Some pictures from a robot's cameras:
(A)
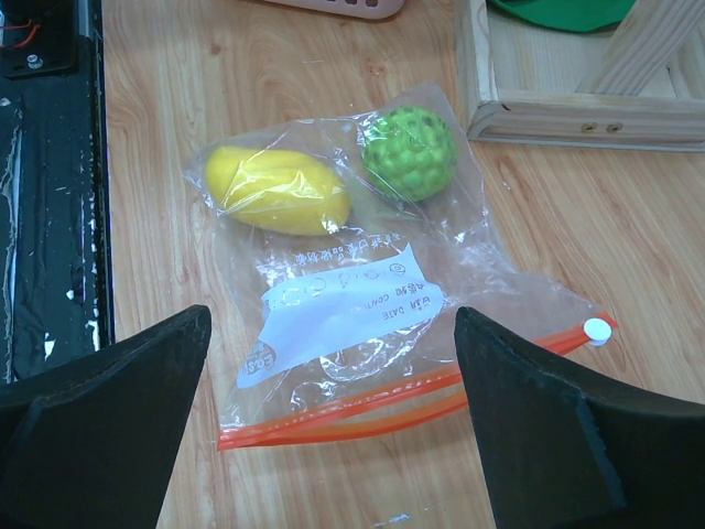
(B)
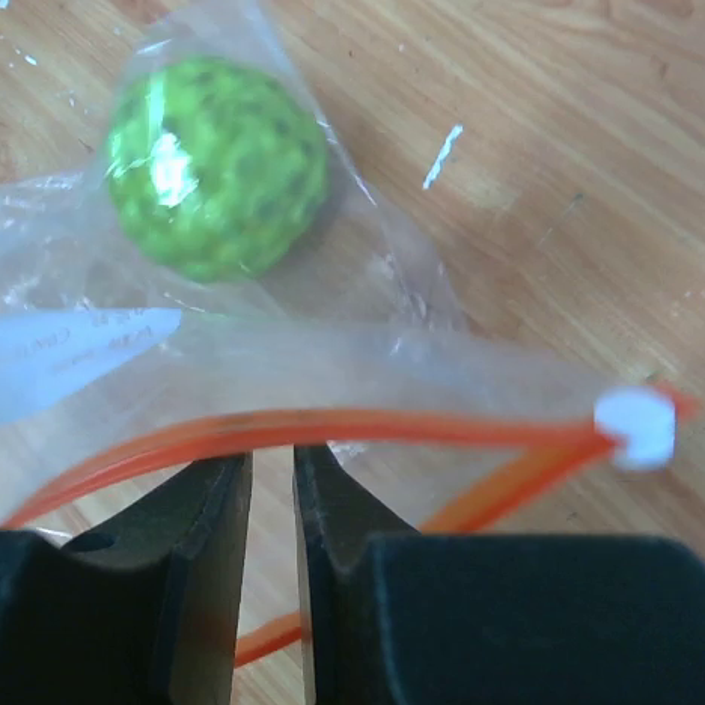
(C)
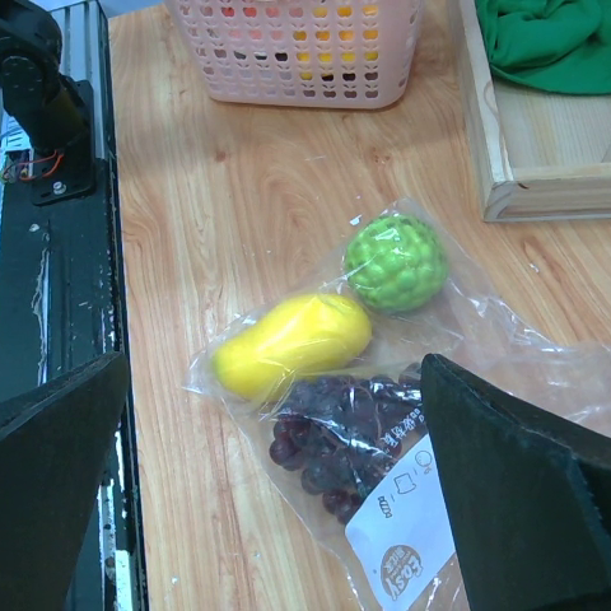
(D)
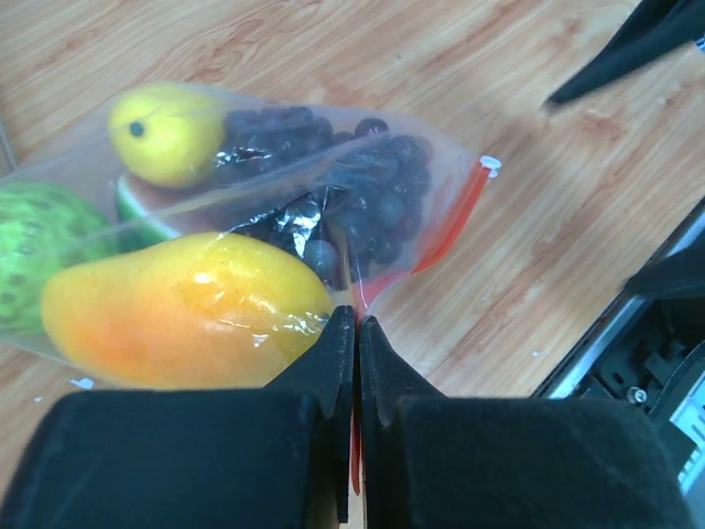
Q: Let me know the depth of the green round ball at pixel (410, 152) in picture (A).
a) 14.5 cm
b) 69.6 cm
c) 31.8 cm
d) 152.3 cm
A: c) 31.8 cm
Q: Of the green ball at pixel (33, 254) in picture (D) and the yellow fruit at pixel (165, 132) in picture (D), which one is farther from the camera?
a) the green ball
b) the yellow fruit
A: b) the yellow fruit
